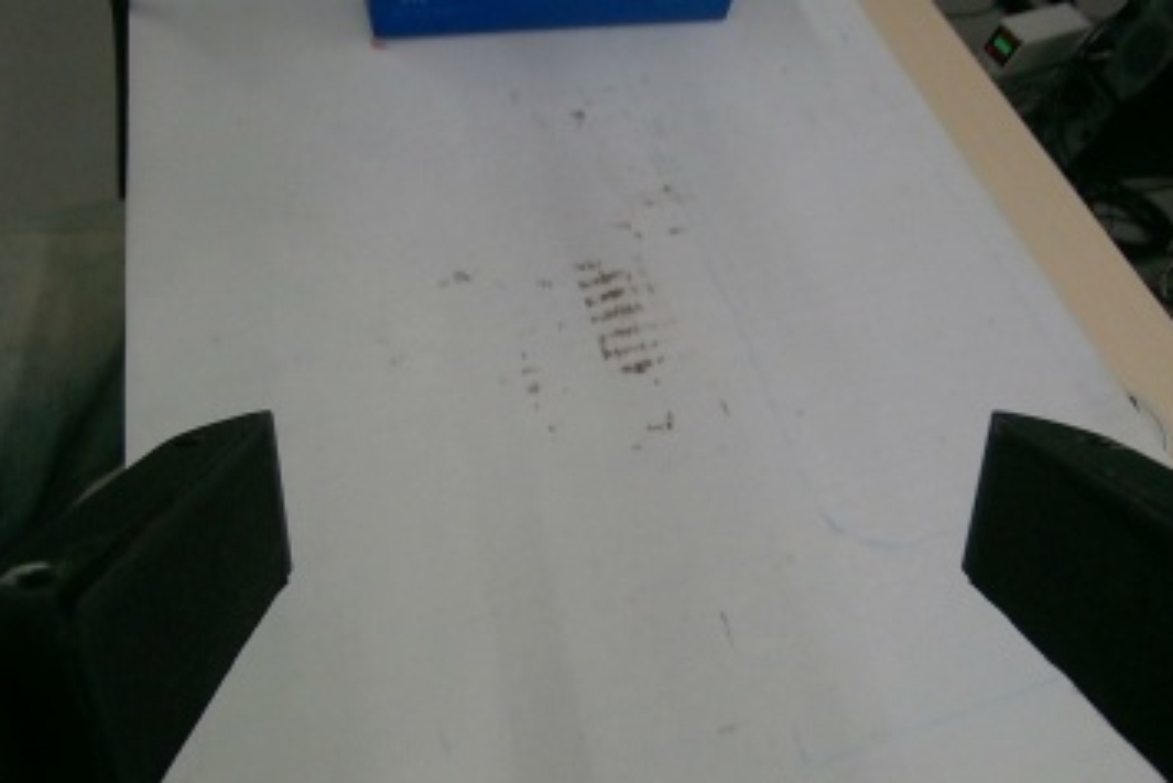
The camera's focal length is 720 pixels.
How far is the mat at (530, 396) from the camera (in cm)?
37.0
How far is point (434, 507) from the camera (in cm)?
31.9
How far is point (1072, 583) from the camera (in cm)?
8.0
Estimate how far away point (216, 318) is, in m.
0.350
